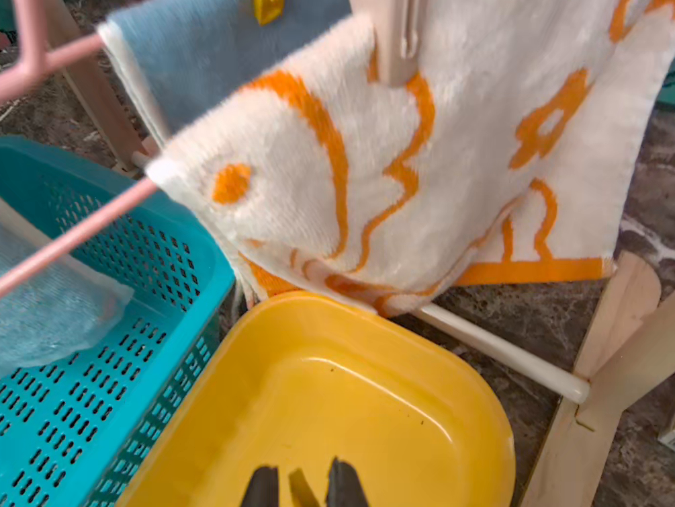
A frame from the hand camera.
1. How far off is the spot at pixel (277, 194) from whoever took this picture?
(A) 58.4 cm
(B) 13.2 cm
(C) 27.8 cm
(B) 13.2 cm
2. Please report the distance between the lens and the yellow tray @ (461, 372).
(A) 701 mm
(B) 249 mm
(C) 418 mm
(B) 249 mm
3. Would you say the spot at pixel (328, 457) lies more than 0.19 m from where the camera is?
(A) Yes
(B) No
(A) Yes
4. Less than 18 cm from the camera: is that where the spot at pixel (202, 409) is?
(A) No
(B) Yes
(A) No
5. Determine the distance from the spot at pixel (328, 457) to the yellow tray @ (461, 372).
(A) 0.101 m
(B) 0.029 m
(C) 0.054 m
(A) 0.101 m
